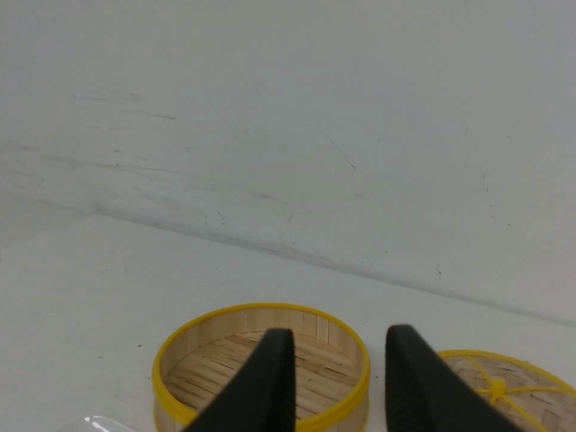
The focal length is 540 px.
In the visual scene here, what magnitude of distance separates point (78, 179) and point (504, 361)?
910mm

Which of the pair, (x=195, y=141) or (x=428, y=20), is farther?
(x=195, y=141)

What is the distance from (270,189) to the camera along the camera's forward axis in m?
0.925

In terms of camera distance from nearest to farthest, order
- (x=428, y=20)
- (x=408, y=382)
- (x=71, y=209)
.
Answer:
(x=408, y=382) < (x=428, y=20) < (x=71, y=209)

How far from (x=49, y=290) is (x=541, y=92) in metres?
0.743

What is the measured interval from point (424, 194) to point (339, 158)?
142 mm

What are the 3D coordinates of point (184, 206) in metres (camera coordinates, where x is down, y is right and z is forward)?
(-0.017, -0.195, 1.040)

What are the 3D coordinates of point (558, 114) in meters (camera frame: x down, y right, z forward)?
(-0.125, 0.334, 0.660)

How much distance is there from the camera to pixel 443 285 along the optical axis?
0.818 metres

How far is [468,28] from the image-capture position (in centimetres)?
68.0

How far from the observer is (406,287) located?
843 mm

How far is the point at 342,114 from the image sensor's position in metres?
0.809

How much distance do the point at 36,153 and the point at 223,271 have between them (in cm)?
56.9

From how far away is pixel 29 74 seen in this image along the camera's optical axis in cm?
112.2

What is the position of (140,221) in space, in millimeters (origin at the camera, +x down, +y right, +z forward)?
(11, -295, 1113)

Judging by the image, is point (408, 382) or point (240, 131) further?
point (240, 131)

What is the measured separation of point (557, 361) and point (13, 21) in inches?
43.79

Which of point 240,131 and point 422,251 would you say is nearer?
point 422,251

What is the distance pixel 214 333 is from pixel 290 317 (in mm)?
92

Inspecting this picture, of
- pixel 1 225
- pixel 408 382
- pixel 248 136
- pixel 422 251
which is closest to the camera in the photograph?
pixel 408 382

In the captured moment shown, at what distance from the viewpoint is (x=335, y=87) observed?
801 millimetres

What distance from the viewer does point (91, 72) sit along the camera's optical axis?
1036mm

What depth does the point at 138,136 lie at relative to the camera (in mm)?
1038
